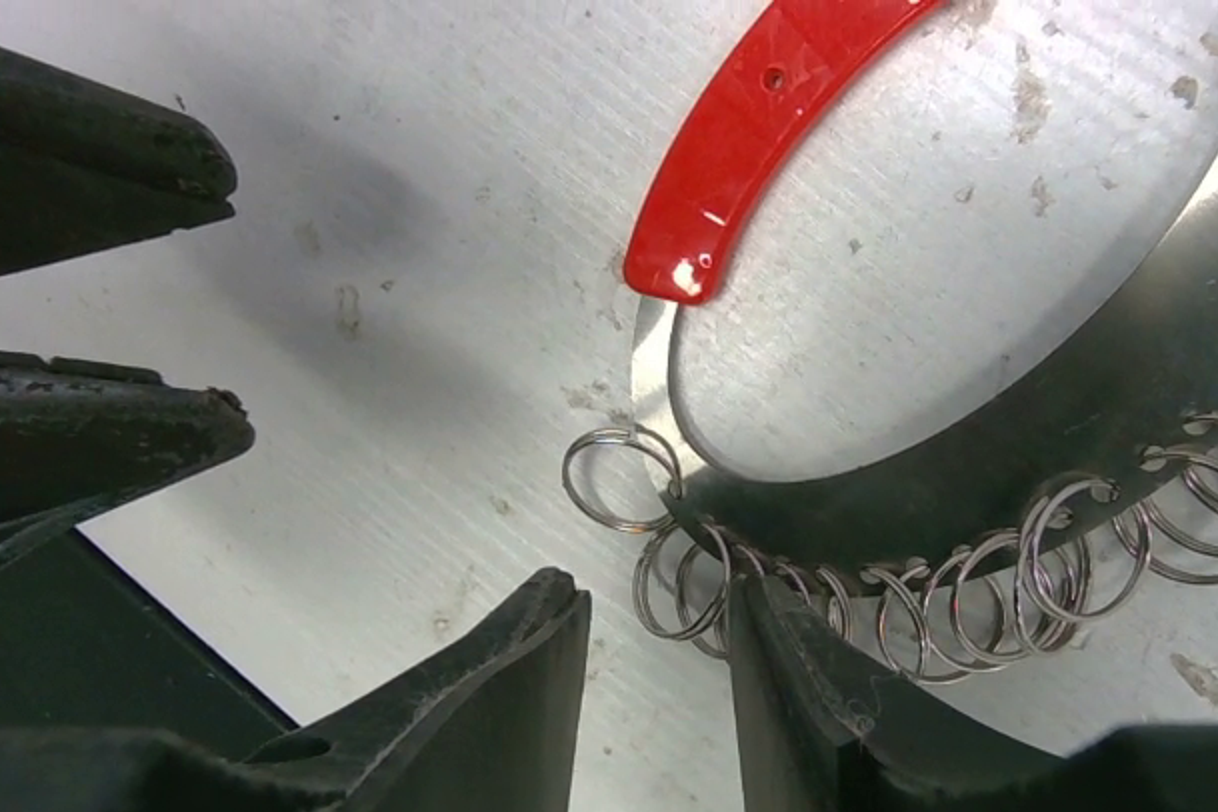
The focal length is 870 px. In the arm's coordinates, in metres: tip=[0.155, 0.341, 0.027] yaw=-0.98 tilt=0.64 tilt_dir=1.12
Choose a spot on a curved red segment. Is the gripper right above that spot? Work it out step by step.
Curved red segment: pixel (811, 45)
Spot straight below the gripper: (689, 545)
Gap right in the image ≈ 0.018 m
Gap up in the image ≈ 0.086 m
Image right, in the arm's axes = (cos(yaw), sin(yaw)) = (cos(-0.98), sin(-0.98)) = (0.557, -0.830)
Image up, in the arm's axes = (-sin(yaw), cos(yaw)) = (0.830, 0.557)
Move = gap right × image right + gap up × image up = 0.018 × (0.557, -0.830) + 0.086 × (0.830, 0.557) = (0.081, 0.033) m
Target = tip + move = (0.155, 0.341) + (0.081, 0.033) = (0.236, 0.374) m
Length of the move = √(0.081² + 0.033²) = 0.087 m
Lined up (within 0.02 m)? 0.087 ≥ 0.02, so no
